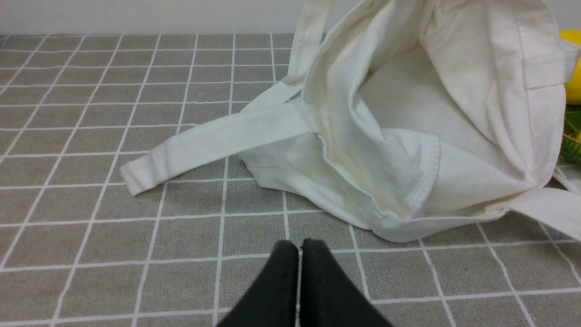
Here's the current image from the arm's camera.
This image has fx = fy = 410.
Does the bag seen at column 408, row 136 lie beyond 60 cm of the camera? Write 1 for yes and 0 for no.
0

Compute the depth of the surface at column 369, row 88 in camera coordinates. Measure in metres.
The depth is 0.411 m.

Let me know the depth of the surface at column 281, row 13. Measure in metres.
Maybe 0.521 m.

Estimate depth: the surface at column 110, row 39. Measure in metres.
About 0.507 m.

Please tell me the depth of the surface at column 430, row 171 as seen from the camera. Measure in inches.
The camera is 9.7 in from the surface at column 430, row 171.

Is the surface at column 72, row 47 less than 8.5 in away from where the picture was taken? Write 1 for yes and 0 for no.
0

